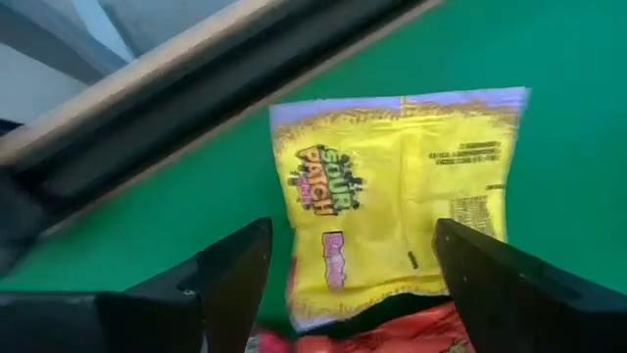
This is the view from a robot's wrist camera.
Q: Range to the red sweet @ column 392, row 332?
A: 111 mm
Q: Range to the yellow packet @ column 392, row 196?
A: 106 mm
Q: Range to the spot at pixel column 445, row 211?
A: 109 mm
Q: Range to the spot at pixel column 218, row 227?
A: 118 mm
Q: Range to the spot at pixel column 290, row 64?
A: 119 mm
